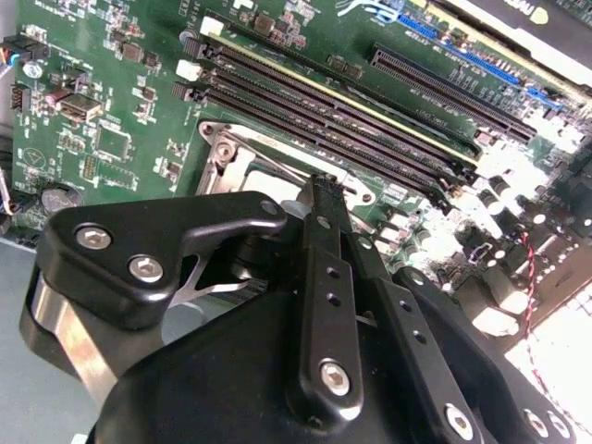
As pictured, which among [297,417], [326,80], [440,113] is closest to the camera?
[297,417]

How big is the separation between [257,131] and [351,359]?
0.469ft

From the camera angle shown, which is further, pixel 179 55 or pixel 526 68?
pixel 179 55

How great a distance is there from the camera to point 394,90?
17.6 centimetres

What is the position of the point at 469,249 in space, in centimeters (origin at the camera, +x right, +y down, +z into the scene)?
(10.3, 1.7, 21.6)

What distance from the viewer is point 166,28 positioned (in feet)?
0.542

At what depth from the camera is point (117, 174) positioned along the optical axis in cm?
20.7

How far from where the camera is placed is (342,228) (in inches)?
5.17

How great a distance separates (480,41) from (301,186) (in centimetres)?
11.2

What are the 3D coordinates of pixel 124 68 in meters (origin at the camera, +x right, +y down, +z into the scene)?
(-0.083, -0.073, 0.175)

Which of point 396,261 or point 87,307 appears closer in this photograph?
point 87,307

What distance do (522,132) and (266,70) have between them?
0.412ft

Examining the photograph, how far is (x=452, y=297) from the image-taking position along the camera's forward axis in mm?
243

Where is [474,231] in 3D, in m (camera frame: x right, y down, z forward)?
(0.107, 0.007, 0.217)

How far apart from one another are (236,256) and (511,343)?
0.646 feet

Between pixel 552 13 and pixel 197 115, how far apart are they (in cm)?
14.9

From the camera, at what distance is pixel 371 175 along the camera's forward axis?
7.90 inches

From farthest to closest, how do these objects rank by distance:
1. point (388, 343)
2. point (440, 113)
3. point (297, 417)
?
1. point (440, 113)
2. point (388, 343)
3. point (297, 417)

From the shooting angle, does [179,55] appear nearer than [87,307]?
No

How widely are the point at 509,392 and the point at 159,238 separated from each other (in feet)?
0.282

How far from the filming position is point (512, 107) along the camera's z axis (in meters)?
0.179

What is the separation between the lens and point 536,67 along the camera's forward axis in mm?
104

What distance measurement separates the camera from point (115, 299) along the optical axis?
0.066 metres
